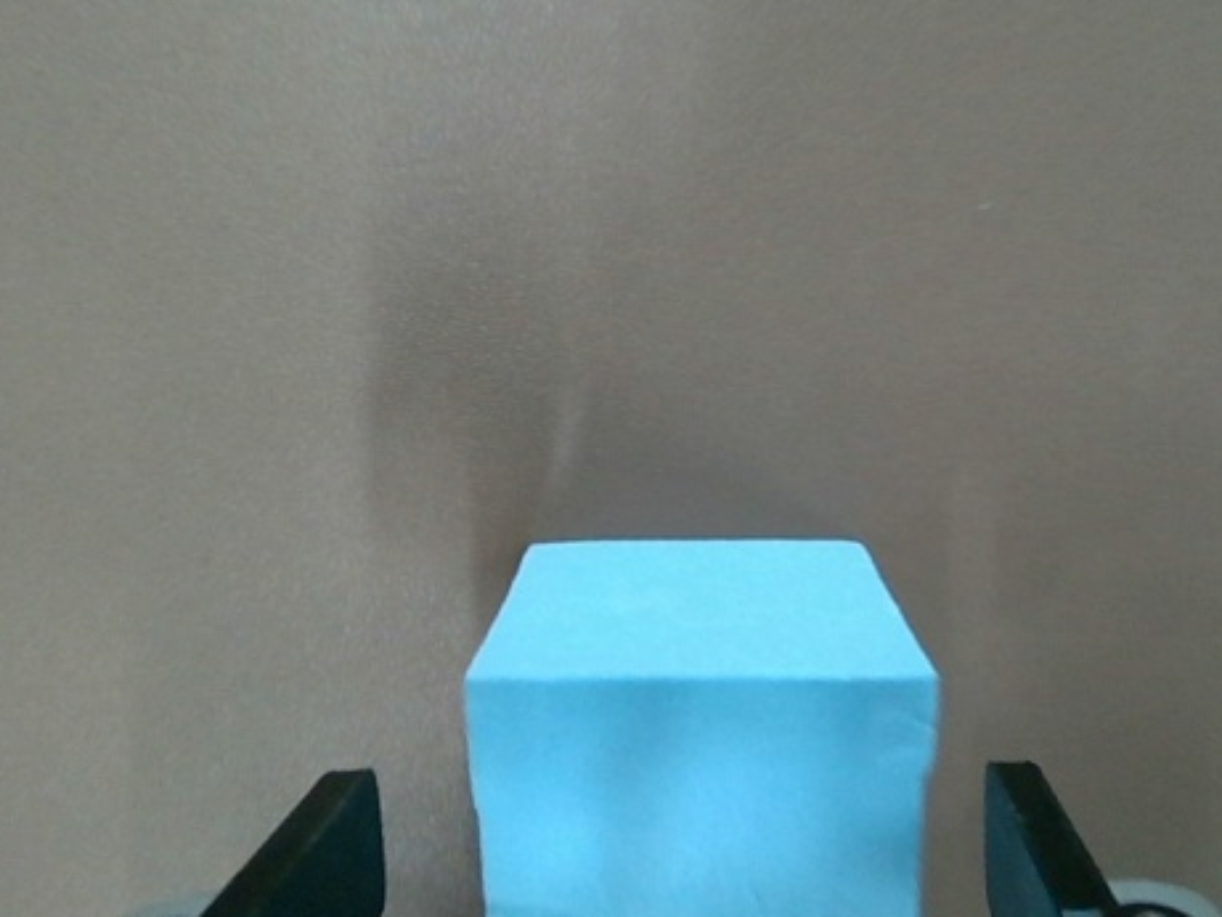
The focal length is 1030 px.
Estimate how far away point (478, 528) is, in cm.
18.3
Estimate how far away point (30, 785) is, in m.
0.185
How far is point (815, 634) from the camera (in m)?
0.140
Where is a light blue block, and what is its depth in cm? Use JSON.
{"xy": [701, 716], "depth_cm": 12.6}
